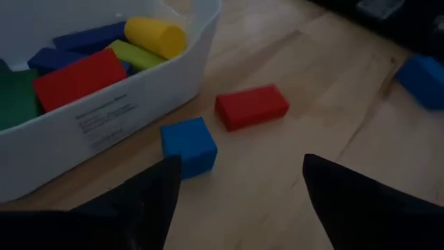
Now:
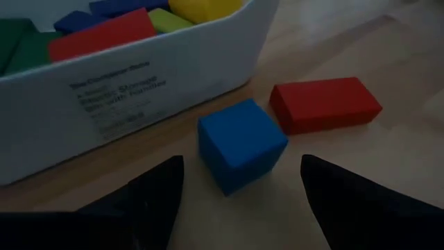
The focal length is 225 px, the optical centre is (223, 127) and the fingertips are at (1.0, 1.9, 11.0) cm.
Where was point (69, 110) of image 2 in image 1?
[73, 134]
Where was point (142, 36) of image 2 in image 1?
[118, 75]
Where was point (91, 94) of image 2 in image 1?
[88, 121]
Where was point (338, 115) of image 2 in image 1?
[261, 114]
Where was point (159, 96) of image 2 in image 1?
[133, 115]
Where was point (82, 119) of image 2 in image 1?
[80, 139]
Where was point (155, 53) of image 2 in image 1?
[131, 88]
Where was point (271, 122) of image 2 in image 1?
[209, 133]
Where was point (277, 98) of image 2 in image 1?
[219, 106]
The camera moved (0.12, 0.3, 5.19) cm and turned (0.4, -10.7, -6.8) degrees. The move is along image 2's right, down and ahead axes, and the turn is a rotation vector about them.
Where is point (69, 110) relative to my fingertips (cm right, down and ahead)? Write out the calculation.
Match in image 1: (73, 134)
Lens distortion: small
With the camera's turn undone = (73, 134) rotated by (-0.4, 10.7, 6.8) degrees = (128, 121)
Shift in x = 128 - 69 = 59 px
Pixels from centre = 128 - 223 = -95 px
Depth = (focal length * move right - pixels from centre * move ahead) / shift = (225 * 0.12 - (-95) * 5.19) / 59 = (27 - (-493.05)) / 59 = 520.05 / 59 = 8.8 cm
Right of the camera = (x - centre x) * depth / focal length = (69 - 223) * 8.8 / 225 = -6.0 cm
Down from the camera = (y - centre y) * depth / focal length = (110 - 127) * 8.8 / 225 = -0.7 cm
Offset = (right, down, depth) - fingertips = (-6.0, -0.7, 8.8) - (1.0, 1.9, 11.0) = (-7.0, -2.6, -2.2) cm
Is that point where the fingertips would close? no
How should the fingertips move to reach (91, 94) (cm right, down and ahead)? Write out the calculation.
Match in image 1: (88, 121)
Lens distortion: small
With the camera's turn undone = (88, 121) rotated by (-0.4, 10.7, 6.8) degrees = (141, 111)
Shift in x = 141 - 91 = 50 px
Pixels from centre = 141 - 223 = -82 px
Depth = (focal length * move right - pixels from centre * move ahead) / shift = (225 * 0.12 - (-82) * 5.19) / 50 = (27 - (-425.58)) / 50 = 452.58 / 50 = 9.1 cm
Right of the camera = (x - centre x) * depth / focal length = (91 - 223) * 9.1 / 225 = -5.3 cm
Down from the camera = (y - centre y) * depth / focal length = (94 - 127) * 9.1 / 225 = -1.3 cm
Offset = (right, down, depth) - fingertips = (-5.3, -1.3, 9.1) - (1.0, 1.9, 11.0) = (-6.3, -3.2, -1.9) cm
Is that point where the fingertips would close? no
